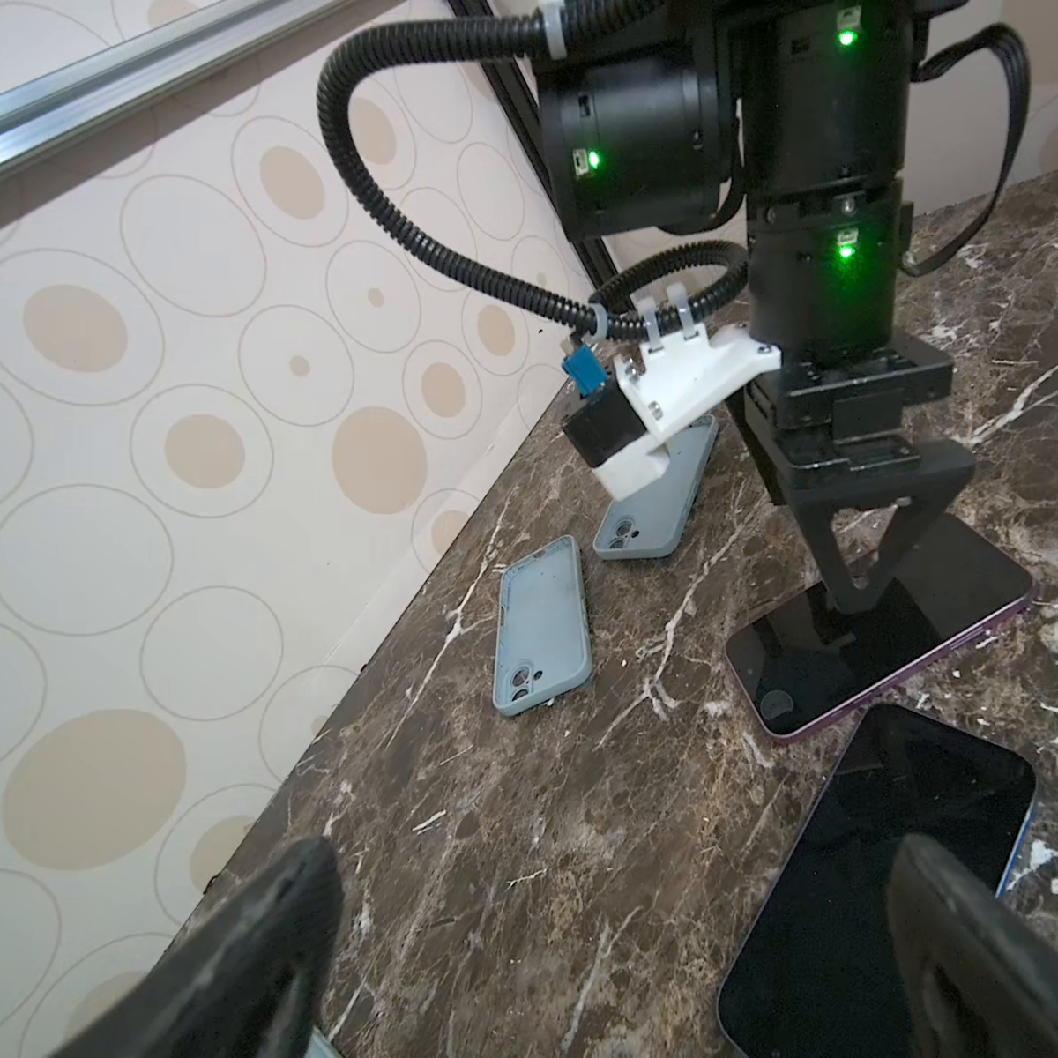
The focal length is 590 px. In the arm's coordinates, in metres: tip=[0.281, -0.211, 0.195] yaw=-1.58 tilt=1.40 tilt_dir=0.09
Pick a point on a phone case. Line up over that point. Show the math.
Phone case: at (543, 655)
Spot straight below the gripper: below the image
Gap right in the image ≈ -0.157 m
Gap up in the image ≈ 0.244 m
Image right, in the arm's axes = (cos(yaw), sin(yaw)) = (cos(-1.58), sin(-1.58)) = (-0.009, -1.000)
Image up, in the arm's axes = (-sin(yaw), cos(yaw)) = (1.000, -0.009)
Move = gap right × image right + gap up × image up = -0.157 × (-0.009, -1.000) + 0.244 × (1.000, -0.009) = (0.245, 0.155) m
Target = tip + move = (0.281, -0.211) + (0.245, 0.155) = (0.526, -0.056) m
Distance to move = √(0.245² + 0.155²) = 0.290 m
Lined up before the move (within 0.02 m)? 0.290 ≥ 0.02, so no
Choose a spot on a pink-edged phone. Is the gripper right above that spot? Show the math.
Pink-edged phone: at (813, 659)
Spot straight below the gripper: below the image
Gap right in the image ≈ 0.021 m
Gap up in the image ≈ 0.163 m
Image right, in the arm's axes = (cos(yaw), sin(yaw)) = (cos(-1.58), sin(-1.58)) = (-0.009, -1.000)
Image up, in the arm's axes = (-sin(yaw), cos(yaw)) = (1.000, -0.009)
Move = gap right × image right + gap up × image up = 0.021 × (-0.009, -1.000) + 0.163 × (1.000, -0.009) = (0.163, -0.022) m
Target = tip + move = (0.281, -0.211) + (0.163, -0.022) = (0.444, -0.233) m
Distance to move = √(0.163² + (-0.022)²) = 0.164 m
Lined up (within 0.02 m)? 0.164 ≥ 0.02, so no
